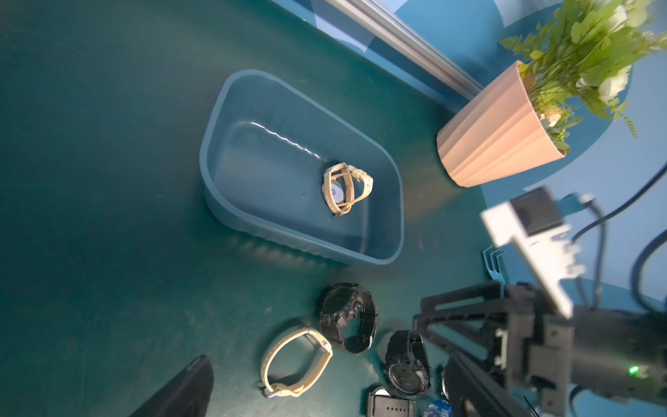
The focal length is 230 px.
Q: For this image, determine the depth of point <285, 32>. In mm, please.
A: Around 372 mm.
Q: Camera-to-point <58, 263> range, in mm?
A: Around 172 mm.
Q: Relative to the camera, is point <307, 317> farther off than point <401, 91>? Return a boolean.
A: False
Q: What's the length of the vector from point <351, 225> to point <58, 263>, in mm?
A: Around 286 mm.
